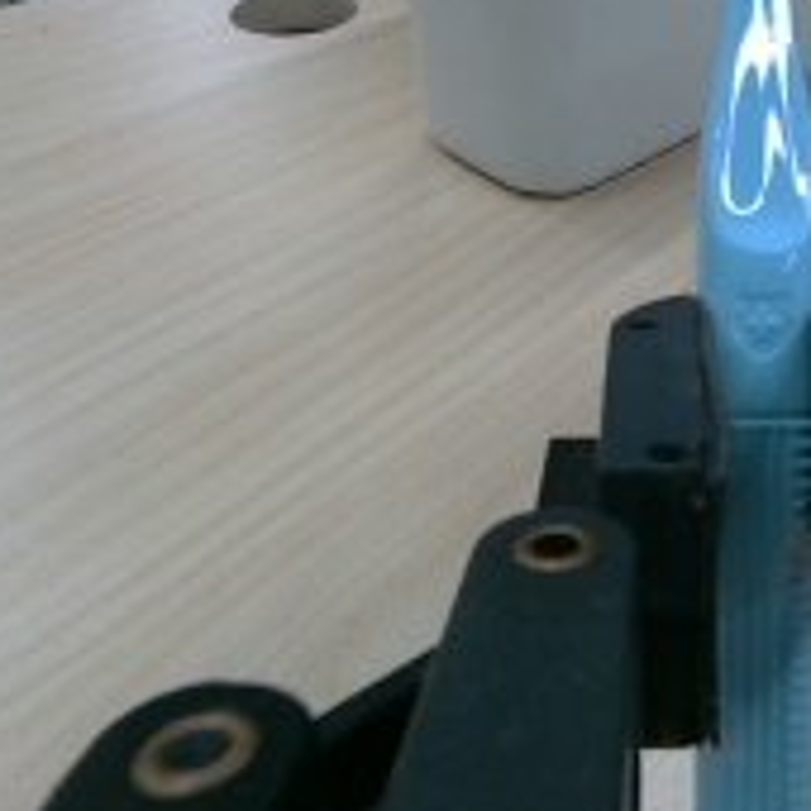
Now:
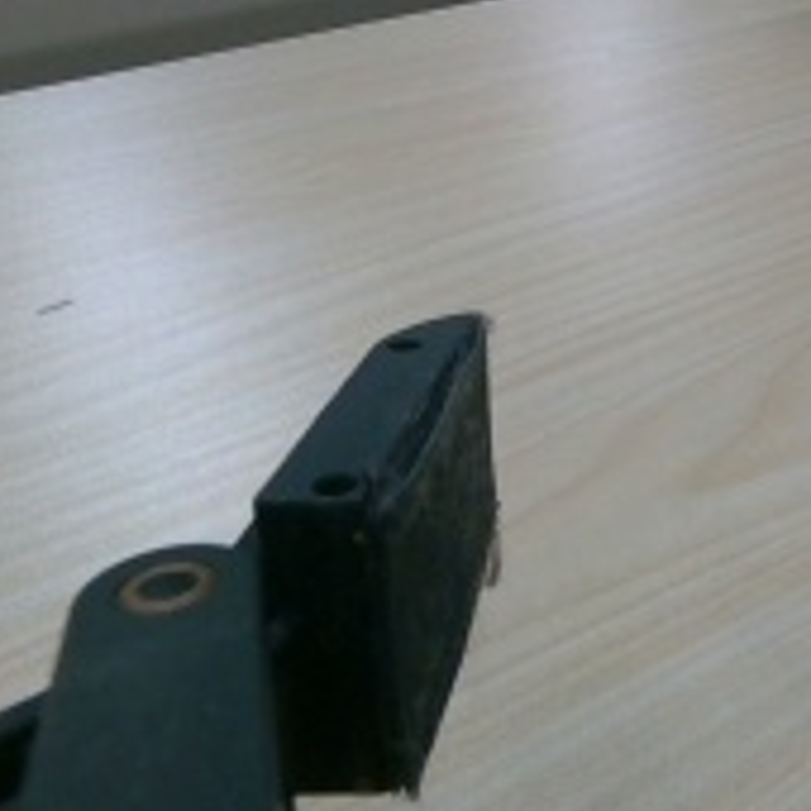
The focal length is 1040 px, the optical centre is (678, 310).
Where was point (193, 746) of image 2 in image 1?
on the gripper
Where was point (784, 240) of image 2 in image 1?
[126, 563]
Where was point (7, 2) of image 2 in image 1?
out of view
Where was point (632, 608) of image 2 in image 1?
out of view
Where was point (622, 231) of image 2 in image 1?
out of view
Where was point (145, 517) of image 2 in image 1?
out of view
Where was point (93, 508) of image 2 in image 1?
out of view
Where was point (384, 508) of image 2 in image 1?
on the gripper
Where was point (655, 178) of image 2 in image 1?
out of view
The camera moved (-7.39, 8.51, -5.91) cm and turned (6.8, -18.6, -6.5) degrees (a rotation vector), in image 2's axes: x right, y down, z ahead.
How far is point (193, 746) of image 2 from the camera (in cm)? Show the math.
Match in image 1: it moves with the camera, so can't triangulate
Estimated depth ≈ 5.3 cm
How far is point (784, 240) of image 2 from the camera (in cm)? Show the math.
Match in image 1: (126, 563)
Lens distortion: small
With the camera's turn undone = (126, 563) rotated by (-6.8, 18.6, 6.5) degrees = (467, 621)
Shift in y = 621 - 240 = 381 px
Pixels from centre = 621 - 310 = 311 px
Depth = (focal length · move down - pixels from centre · move ahead) / shift = (1040 · 8.51 - 311 · (-5.91)) / 381 = (8850.4 - (-1838.01)) / 381 = 10688.41 / 381 = 28.1 cm
